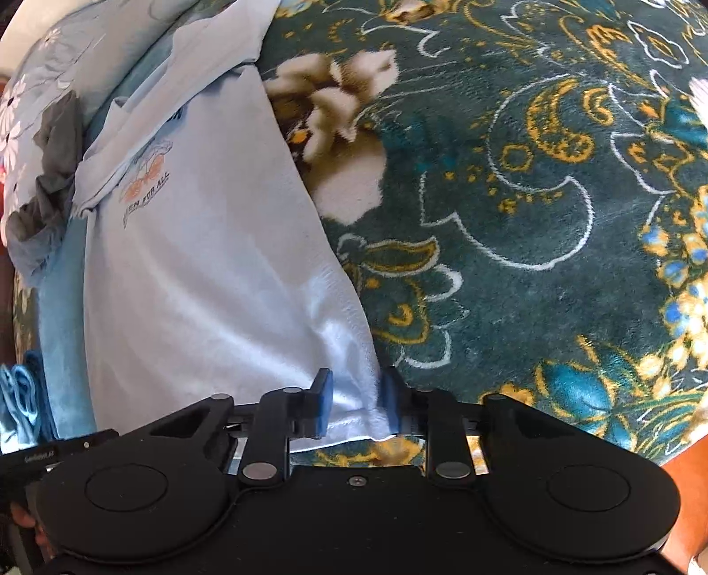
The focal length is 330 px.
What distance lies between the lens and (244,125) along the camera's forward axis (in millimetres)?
216

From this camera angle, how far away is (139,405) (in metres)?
0.226

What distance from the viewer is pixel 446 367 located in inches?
6.21

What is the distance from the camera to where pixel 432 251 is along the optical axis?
163 millimetres

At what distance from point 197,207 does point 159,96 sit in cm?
21.2

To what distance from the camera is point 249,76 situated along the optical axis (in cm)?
22.0

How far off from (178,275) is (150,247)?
5.6cm

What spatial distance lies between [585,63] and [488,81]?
2.89 inches

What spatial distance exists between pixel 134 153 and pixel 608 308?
17.12 inches

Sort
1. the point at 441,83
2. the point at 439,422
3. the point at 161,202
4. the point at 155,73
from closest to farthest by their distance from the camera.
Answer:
the point at 439,422 → the point at 441,83 → the point at 161,202 → the point at 155,73

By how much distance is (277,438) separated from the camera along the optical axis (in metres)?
0.068

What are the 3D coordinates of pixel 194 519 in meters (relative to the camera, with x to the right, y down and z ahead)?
(-0.027, 0.036, 0.039)

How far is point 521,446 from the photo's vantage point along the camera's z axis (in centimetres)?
6.0

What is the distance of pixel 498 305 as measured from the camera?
5.92 inches

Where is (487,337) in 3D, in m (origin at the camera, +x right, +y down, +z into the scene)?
(0.062, 0.020, 0.151)

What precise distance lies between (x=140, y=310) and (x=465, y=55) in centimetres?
31.6

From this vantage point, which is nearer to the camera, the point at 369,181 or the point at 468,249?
the point at 468,249

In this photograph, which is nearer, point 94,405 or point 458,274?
point 458,274

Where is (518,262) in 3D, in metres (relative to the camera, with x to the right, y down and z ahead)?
(0.077, -0.016, 0.148)

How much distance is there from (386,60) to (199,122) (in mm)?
173

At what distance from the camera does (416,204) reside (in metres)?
0.168

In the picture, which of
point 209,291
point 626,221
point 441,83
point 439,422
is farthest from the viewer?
point 209,291

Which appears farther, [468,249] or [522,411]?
[468,249]
